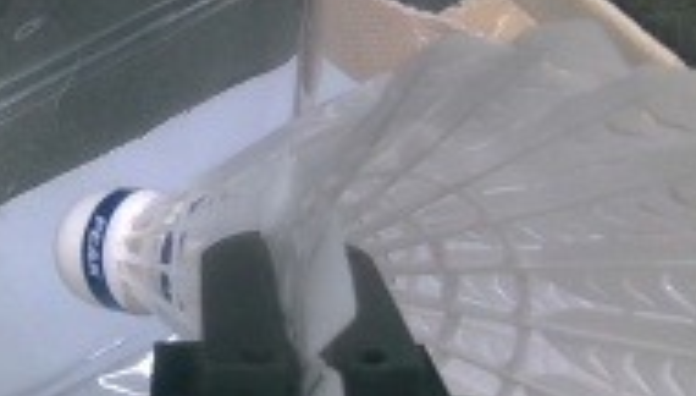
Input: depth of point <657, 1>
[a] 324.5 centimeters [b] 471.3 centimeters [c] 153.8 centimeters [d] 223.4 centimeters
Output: c
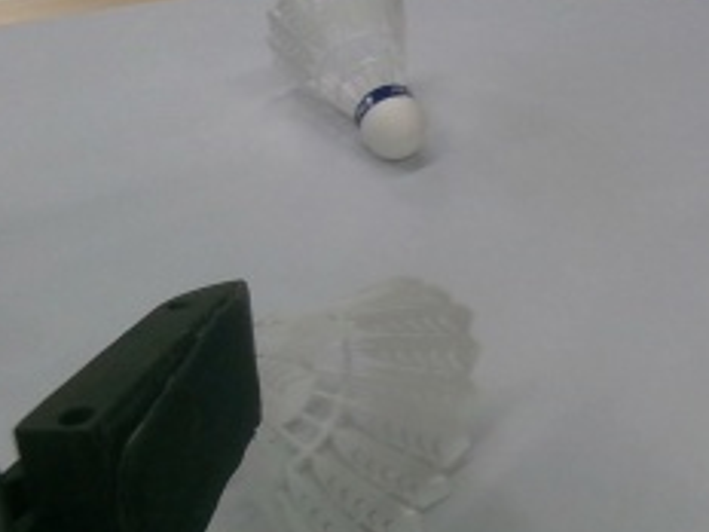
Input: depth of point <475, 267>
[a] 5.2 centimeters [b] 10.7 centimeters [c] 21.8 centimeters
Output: c
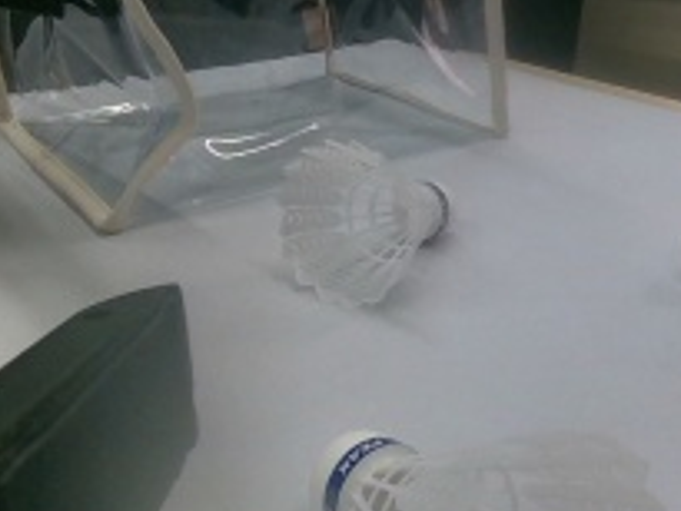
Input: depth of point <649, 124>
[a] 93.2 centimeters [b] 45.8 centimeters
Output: b
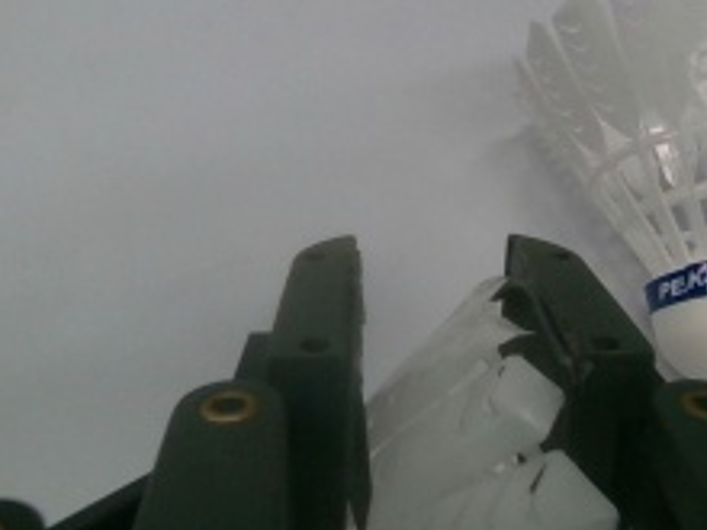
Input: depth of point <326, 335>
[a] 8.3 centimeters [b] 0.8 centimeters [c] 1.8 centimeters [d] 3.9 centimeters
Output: a
